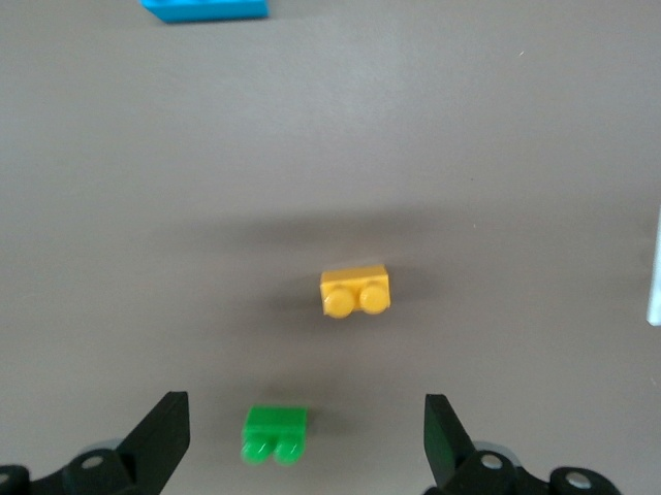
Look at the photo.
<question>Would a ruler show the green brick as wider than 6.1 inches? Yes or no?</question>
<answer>no</answer>
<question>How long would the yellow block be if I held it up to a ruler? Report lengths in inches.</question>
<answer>2.4 inches</answer>
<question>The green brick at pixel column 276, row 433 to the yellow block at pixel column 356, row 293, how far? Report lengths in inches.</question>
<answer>6.8 inches</answer>
